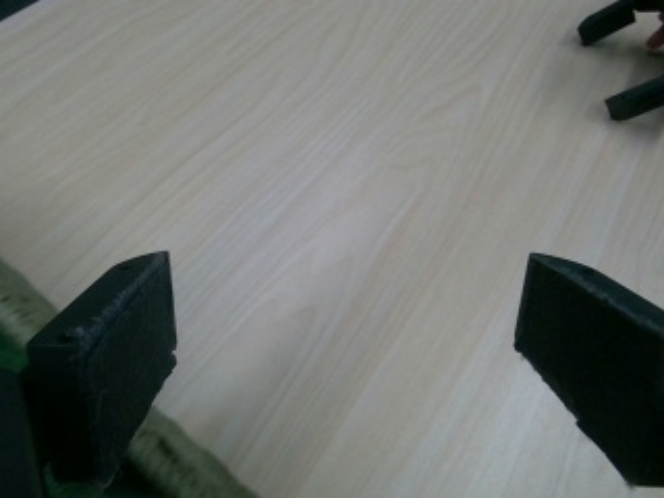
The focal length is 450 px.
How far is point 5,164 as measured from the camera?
11.50 inches

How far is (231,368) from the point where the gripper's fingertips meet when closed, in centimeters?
14.9

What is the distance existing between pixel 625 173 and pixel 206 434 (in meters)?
0.334

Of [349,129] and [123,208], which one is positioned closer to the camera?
[123,208]

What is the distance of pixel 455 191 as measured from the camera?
1.031ft

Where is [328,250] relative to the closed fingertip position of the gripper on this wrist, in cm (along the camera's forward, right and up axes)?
(16.8, -0.6, 0.7)

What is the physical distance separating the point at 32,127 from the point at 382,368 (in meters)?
0.293

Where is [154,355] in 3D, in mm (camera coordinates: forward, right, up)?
(82, -33, -20)

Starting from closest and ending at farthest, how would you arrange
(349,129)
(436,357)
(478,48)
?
(436,357)
(349,129)
(478,48)

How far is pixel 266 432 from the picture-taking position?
8.88 inches

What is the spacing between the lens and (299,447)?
22.4 cm

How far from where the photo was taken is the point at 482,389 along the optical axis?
24.8 cm

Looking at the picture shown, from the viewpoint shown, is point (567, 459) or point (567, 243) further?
point (567, 243)

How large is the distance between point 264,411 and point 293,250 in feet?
0.319

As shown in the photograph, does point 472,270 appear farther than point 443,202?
No

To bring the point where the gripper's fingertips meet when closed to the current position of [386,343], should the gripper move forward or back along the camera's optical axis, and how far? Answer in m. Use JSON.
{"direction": "forward", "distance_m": 0.142}

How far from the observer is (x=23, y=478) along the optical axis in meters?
0.045

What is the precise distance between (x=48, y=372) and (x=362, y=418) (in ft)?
0.639

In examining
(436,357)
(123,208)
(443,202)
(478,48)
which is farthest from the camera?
(478,48)

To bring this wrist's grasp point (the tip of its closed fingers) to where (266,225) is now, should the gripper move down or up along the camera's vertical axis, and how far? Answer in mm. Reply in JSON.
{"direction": "up", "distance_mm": 23}

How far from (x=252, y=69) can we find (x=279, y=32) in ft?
0.176

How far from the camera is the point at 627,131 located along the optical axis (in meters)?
0.361

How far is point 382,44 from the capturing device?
0.388m

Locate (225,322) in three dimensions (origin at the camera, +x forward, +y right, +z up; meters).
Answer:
(0.252, -0.061, -0.042)

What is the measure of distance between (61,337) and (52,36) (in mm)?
404

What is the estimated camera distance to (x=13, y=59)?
0.343 m

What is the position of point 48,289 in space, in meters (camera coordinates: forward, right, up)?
(0.251, -0.164, -0.024)
